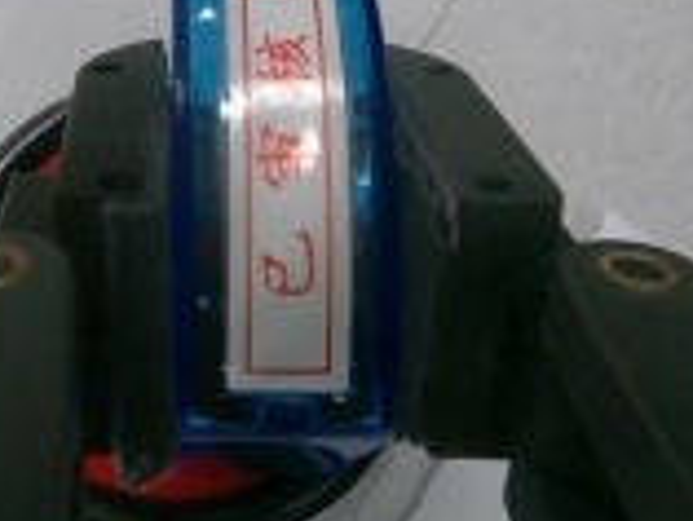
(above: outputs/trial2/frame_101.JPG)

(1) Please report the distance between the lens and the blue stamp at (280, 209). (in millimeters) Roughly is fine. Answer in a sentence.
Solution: Looking through the camera, the blue stamp at (280, 209) is about 79 millimeters away.
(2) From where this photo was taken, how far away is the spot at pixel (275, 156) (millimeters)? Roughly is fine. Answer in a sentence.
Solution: The z-distance from the camera to the spot at pixel (275, 156) is 79 millimeters.
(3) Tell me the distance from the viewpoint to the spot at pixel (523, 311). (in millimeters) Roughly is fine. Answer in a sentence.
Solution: The spot at pixel (523, 311) sits 82 millimeters from the camera.
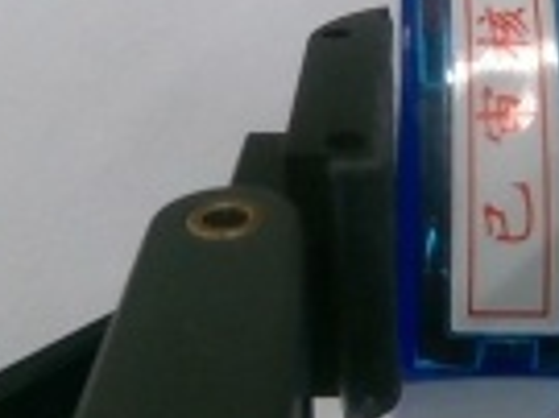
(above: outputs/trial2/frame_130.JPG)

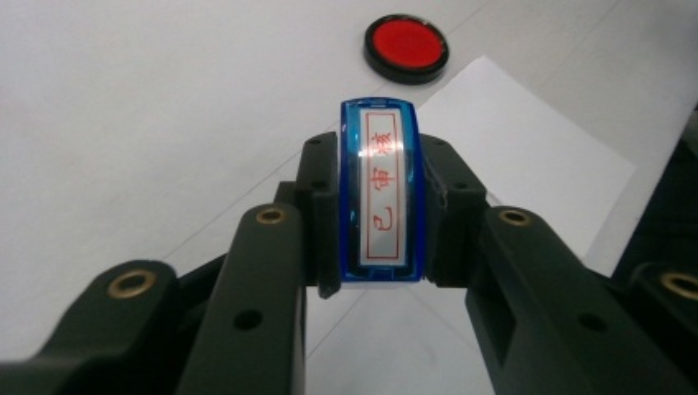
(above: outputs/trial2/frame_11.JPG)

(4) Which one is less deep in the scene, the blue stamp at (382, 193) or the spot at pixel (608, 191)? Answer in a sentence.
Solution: Between the blue stamp at (382, 193) and the spot at pixel (608, 191), the one more in the foreground is the blue stamp at (382, 193).
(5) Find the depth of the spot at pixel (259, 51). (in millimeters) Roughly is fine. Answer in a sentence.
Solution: Measured from the camera, the spot at pixel (259, 51) is 274 millimeters away.
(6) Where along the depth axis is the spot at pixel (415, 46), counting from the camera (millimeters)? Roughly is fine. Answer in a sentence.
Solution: The spot at pixel (415, 46) has a depth from the camera of 282 millimeters.
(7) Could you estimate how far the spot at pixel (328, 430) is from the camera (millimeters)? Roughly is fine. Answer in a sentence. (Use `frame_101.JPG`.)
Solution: The spot at pixel (328, 430) has a depth from the camera of 86 millimeters.
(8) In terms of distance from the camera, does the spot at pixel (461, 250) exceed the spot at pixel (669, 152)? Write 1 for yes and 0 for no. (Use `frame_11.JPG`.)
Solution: 0
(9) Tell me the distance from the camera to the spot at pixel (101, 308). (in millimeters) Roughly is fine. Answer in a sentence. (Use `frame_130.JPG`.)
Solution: Measured from the camera, the spot at pixel (101, 308) is 211 millimeters away.
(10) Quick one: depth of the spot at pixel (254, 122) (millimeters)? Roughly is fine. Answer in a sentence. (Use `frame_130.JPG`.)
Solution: The spot at pixel (254, 122) is at a depth of 230 millimeters.
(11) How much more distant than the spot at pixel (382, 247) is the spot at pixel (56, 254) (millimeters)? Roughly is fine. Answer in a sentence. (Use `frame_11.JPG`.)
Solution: Relative to the camera, the spot at pixel (56, 254) is deeper than the spot at pixel (382, 247) by 103 millimeters.
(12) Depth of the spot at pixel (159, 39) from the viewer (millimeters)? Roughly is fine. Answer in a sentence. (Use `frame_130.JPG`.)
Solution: From where the picture was taken, the spot at pixel (159, 39) is about 242 millimeters away.
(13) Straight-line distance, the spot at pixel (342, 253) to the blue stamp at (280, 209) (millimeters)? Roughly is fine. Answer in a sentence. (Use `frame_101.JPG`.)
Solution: As the crow flies, the spot at pixel (342, 253) to the blue stamp at (280, 209) is 7 millimeters.
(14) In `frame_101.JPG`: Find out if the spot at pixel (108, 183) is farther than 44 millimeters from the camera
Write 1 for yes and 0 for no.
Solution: 1
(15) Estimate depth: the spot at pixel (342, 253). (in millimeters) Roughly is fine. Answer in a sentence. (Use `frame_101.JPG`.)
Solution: Along the camera's viewing axis, the spot at pixel (342, 253) is 82 millimeters out.
